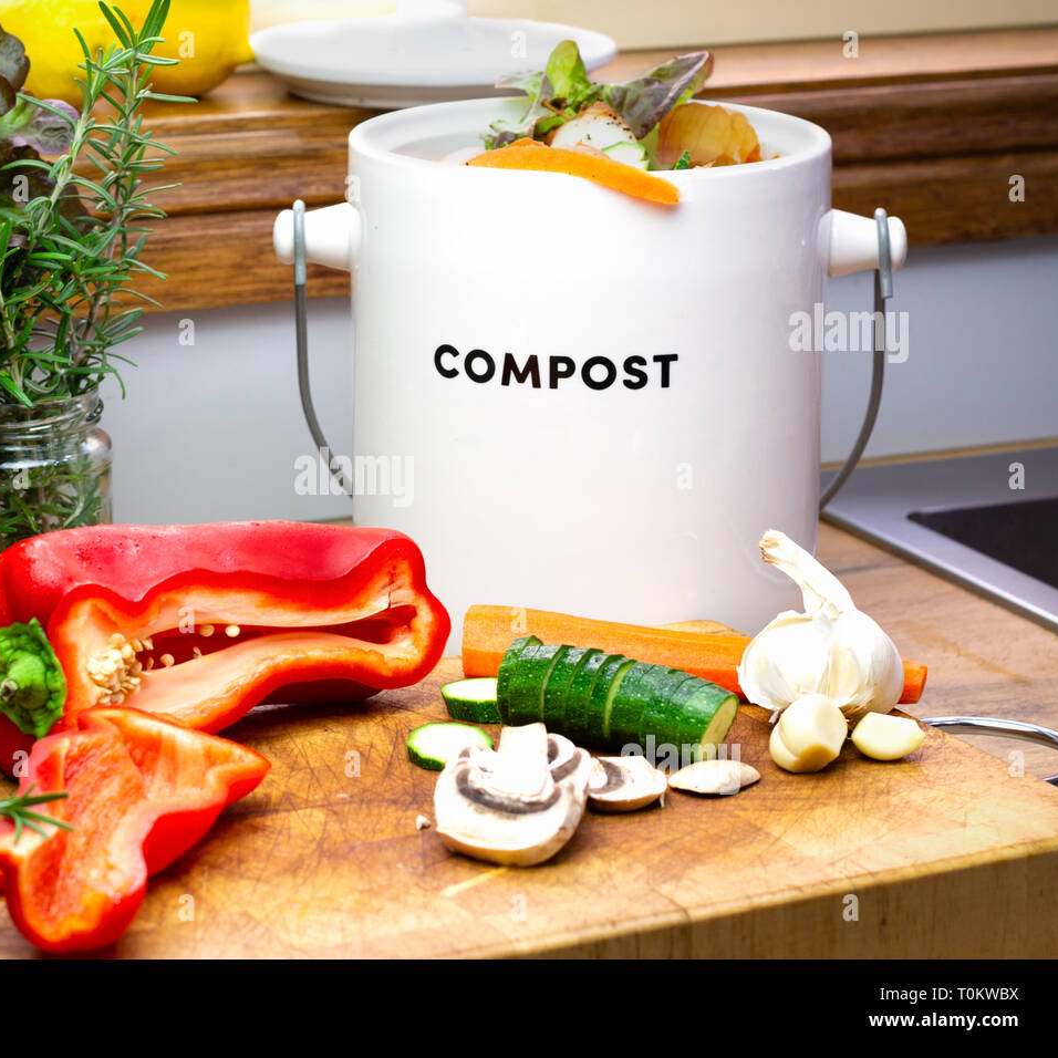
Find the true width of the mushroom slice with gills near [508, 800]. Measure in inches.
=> 1.6
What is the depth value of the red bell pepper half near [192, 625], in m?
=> 0.706
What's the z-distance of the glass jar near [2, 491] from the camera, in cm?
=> 77.1
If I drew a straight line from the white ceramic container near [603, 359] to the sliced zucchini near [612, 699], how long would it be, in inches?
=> 4.2
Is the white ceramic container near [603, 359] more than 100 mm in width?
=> Yes.
